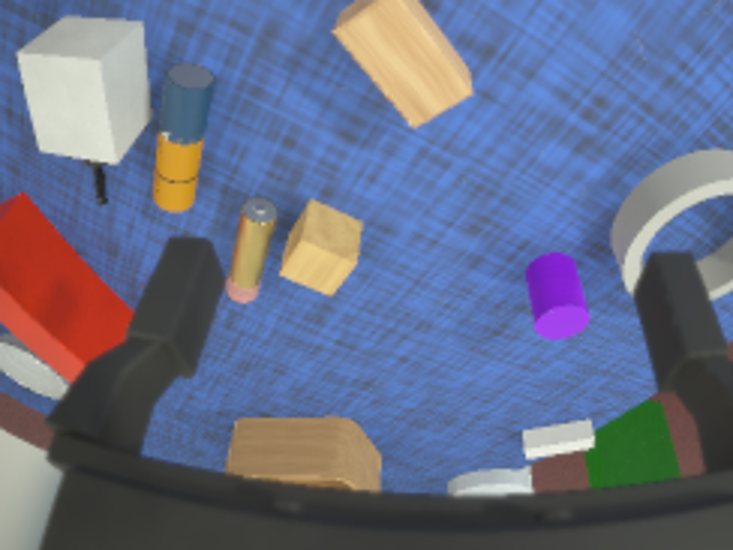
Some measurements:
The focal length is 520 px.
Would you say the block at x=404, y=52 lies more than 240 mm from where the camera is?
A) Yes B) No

B)

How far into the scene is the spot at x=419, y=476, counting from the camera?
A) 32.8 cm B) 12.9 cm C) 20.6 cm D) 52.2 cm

D)

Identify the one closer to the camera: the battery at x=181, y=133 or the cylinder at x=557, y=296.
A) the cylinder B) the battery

B)

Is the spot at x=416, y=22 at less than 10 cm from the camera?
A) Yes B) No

B)

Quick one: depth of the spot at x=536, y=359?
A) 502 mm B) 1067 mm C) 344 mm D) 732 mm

C)

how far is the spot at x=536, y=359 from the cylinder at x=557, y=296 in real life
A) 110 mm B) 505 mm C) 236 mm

A)

